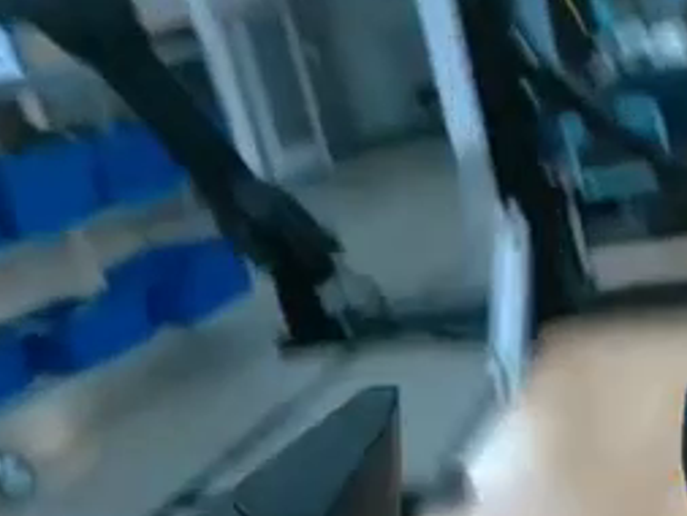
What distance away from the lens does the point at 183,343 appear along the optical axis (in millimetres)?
3739

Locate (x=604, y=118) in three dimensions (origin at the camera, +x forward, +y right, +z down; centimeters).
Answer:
(66.6, 20.3, -10.9)

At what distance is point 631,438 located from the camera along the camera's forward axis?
0.514 metres

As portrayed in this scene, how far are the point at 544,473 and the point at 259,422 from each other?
259.3 cm

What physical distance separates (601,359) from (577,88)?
213 millimetres

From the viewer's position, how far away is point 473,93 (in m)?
0.712

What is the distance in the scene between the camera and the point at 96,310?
3430 millimetres

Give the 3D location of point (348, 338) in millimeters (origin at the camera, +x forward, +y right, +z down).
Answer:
(836, 8, 76)

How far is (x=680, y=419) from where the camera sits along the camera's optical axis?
517 mm

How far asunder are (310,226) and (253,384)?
105.43 inches

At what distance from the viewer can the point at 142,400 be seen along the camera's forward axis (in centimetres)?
365.4

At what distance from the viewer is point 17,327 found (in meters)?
3.412

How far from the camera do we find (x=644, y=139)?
65.8 cm

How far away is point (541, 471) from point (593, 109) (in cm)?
29.8

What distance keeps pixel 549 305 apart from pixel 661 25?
7.006 feet

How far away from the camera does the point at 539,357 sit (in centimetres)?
68.5

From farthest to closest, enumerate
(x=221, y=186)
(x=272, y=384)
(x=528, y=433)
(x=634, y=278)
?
(x=272, y=384), (x=221, y=186), (x=634, y=278), (x=528, y=433)

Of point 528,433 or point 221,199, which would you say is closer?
point 528,433

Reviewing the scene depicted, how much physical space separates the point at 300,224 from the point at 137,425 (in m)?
2.739

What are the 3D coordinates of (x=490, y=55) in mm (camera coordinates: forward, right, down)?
(685, 117, -159)

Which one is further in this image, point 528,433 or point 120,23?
point 120,23

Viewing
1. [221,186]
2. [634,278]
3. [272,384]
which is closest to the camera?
[634,278]
